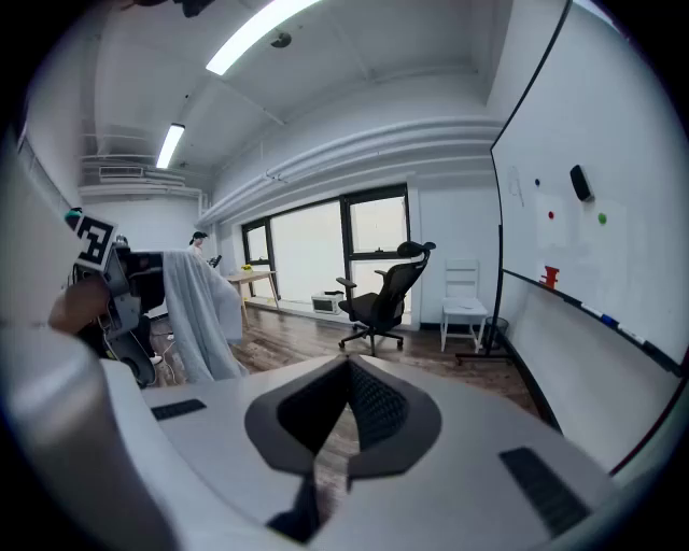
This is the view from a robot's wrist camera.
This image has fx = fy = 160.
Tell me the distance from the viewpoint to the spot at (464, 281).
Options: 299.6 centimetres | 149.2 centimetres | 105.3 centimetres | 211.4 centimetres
149.2 centimetres
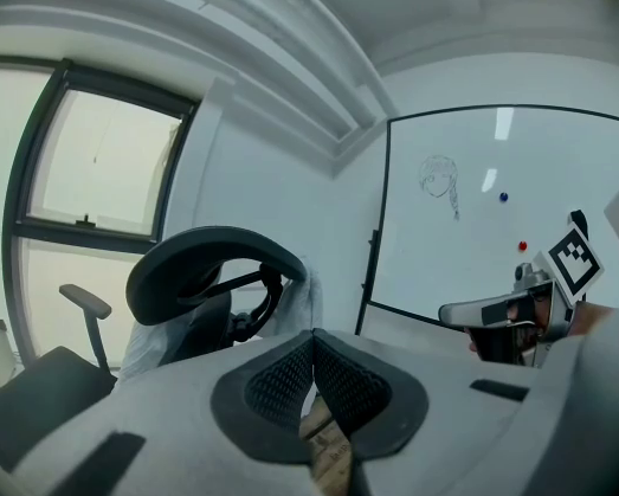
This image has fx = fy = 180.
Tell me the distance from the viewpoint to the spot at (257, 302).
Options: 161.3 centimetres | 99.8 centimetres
99.8 centimetres
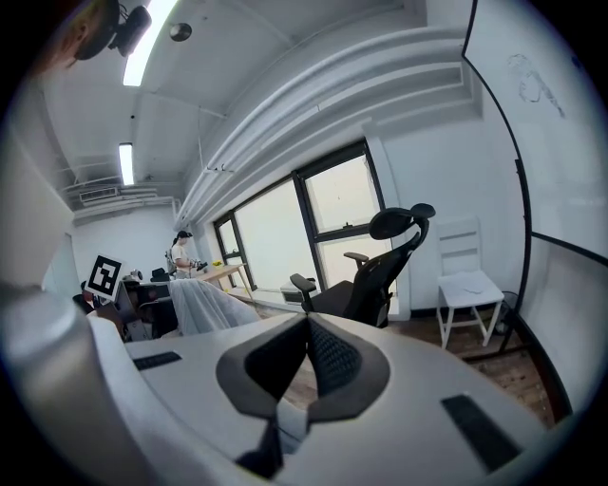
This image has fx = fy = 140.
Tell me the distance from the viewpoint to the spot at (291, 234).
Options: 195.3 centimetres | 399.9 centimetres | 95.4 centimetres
195.3 centimetres
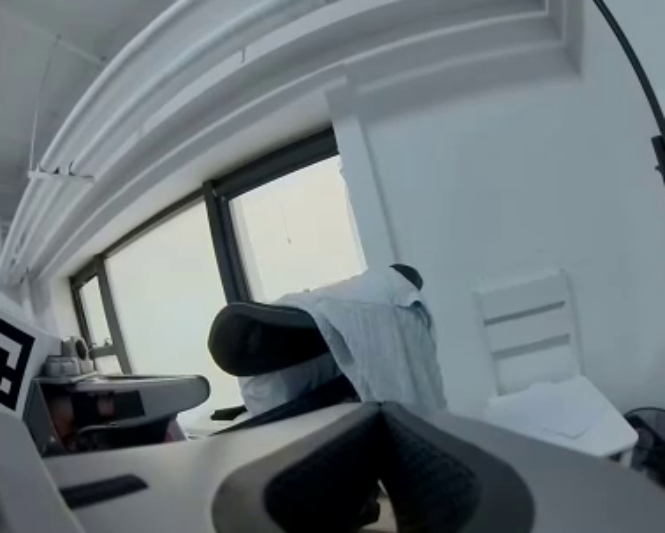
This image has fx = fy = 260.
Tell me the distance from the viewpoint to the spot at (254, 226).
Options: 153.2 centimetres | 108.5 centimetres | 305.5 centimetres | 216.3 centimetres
153.2 centimetres
